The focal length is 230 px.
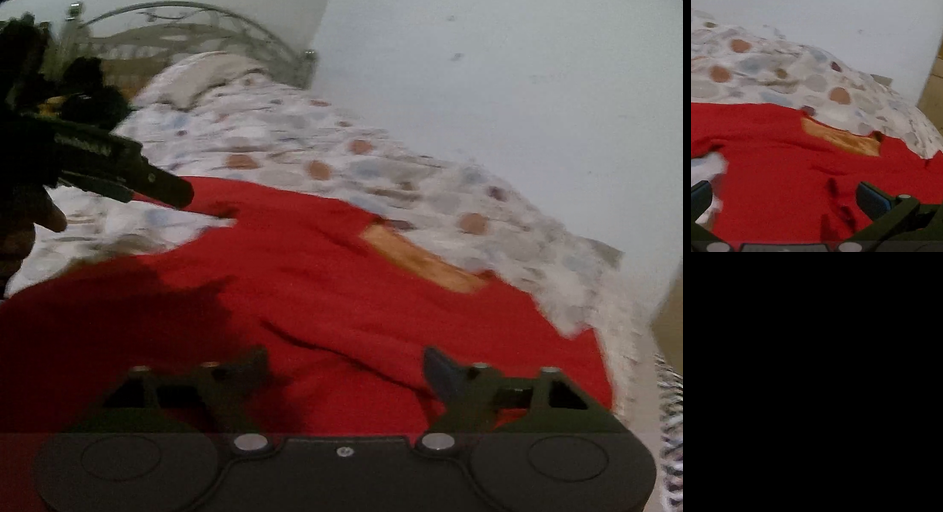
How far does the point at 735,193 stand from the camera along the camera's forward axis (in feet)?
0.683

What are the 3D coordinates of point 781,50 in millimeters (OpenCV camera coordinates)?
(-96, -216, 611)

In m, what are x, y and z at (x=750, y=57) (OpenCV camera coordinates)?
(-0.163, -0.174, 0.529)

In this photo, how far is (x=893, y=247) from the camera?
0.189 ft

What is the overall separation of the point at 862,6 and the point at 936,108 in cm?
83.0

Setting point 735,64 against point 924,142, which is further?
point 924,142

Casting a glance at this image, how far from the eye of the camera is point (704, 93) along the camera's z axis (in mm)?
376

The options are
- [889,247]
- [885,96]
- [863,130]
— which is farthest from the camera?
[885,96]

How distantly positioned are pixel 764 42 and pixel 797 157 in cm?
44.6

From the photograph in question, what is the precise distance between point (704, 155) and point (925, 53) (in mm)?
1652

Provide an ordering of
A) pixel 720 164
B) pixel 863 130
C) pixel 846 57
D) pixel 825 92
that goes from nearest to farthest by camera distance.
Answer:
pixel 720 164
pixel 863 130
pixel 825 92
pixel 846 57

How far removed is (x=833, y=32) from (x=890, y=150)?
117.5 centimetres

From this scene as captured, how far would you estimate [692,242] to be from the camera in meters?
0.056

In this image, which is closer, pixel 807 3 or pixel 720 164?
pixel 720 164

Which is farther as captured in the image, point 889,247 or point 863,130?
point 863,130

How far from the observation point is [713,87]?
408mm

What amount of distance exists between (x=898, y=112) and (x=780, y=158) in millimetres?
506

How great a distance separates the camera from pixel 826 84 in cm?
59.1

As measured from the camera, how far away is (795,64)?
606 millimetres

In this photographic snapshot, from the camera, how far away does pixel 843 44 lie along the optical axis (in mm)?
1437

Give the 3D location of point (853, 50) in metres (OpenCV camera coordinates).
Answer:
(0.257, -0.506, 1.454)

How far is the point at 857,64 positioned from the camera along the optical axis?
1495 mm

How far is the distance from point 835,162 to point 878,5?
55.36 inches
